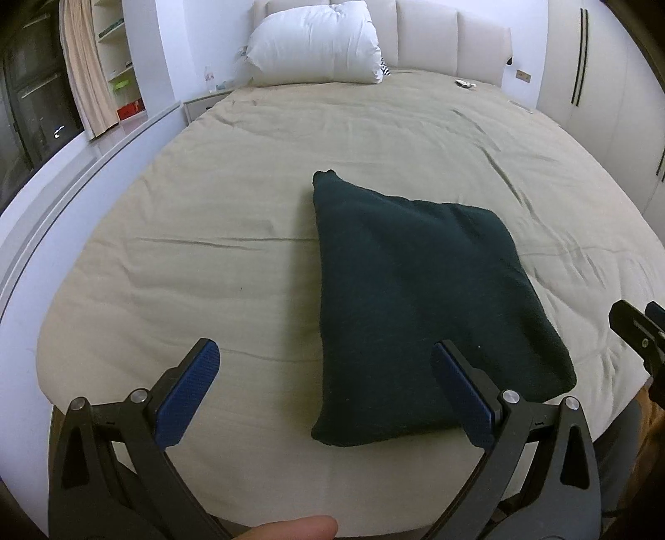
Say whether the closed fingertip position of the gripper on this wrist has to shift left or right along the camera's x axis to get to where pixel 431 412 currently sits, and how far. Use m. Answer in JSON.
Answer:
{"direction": "right", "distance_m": 0.071}

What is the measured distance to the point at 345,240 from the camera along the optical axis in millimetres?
241

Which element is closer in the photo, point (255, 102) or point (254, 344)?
point (254, 344)

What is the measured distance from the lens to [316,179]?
33.6cm

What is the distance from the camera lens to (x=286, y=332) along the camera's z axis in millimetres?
223

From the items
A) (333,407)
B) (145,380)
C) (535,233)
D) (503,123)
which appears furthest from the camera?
(503,123)

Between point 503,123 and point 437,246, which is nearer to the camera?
point 437,246

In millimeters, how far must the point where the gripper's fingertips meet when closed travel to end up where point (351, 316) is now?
64

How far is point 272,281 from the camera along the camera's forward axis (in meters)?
0.257

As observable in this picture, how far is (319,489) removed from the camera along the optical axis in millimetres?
137

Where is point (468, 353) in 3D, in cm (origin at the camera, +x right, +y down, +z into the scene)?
(11.4, 6.5, 17.8)

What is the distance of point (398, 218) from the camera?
0.853ft

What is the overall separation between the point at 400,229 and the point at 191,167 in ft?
1.400

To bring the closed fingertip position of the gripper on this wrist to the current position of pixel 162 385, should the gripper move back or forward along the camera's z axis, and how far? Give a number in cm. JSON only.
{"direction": "back", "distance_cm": 6.3}

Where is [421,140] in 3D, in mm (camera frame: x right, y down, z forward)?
(200, -275, 465)

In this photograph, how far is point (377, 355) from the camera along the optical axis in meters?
0.172

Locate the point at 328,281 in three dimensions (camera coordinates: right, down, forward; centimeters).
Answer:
(0.2, 0.8, 21.5)

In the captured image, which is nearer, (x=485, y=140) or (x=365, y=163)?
(x=365, y=163)

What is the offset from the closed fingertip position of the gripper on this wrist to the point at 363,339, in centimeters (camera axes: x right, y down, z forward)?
(2.7, 1.4, 4.9)

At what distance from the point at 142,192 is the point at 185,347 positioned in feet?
1.256

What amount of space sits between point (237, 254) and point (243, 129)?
1.447 ft

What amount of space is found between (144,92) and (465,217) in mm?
2041

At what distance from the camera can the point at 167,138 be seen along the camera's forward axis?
48.42 inches

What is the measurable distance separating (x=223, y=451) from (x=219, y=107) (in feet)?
3.240

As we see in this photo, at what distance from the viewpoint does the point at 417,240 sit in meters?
0.244

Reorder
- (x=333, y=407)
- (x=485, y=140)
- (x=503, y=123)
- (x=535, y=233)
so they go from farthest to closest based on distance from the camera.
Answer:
(x=503, y=123) → (x=485, y=140) → (x=535, y=233) → (x=333, y=407)

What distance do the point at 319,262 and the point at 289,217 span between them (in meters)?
0.086
